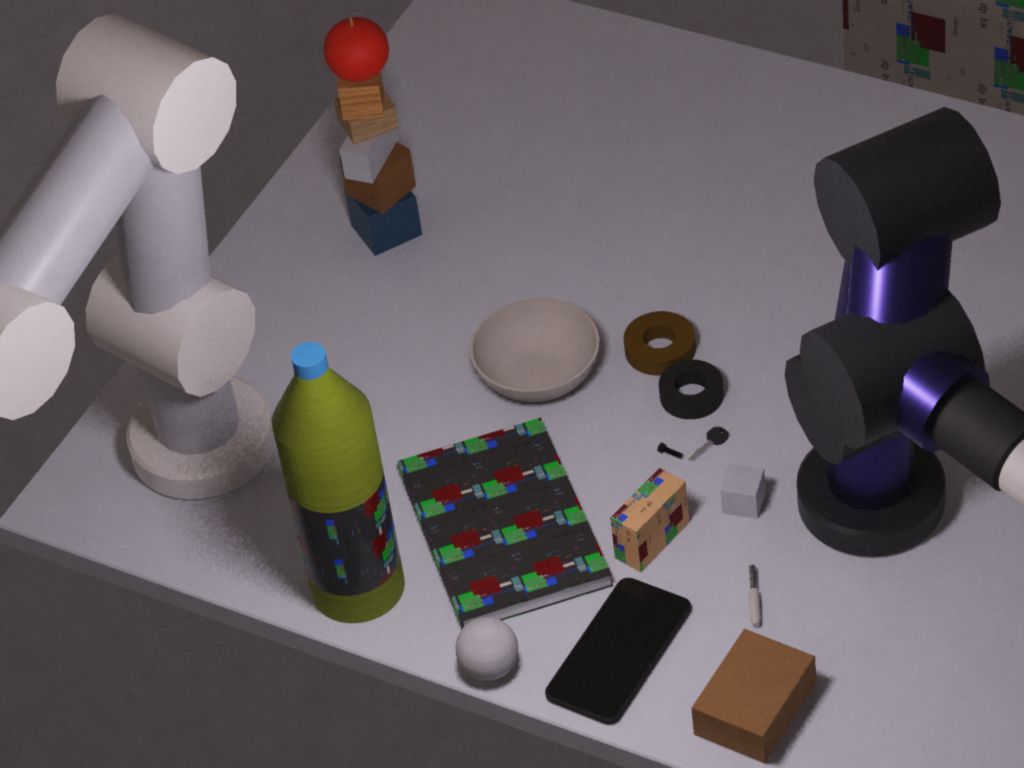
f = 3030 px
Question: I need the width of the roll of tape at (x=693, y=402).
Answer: 0.06 meters

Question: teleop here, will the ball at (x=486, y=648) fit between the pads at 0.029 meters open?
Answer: no

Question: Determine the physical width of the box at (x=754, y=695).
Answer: 0.08 meters

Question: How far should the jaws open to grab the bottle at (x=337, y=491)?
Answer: 0.09 meters

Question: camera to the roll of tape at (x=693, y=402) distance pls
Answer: 2.91 meters

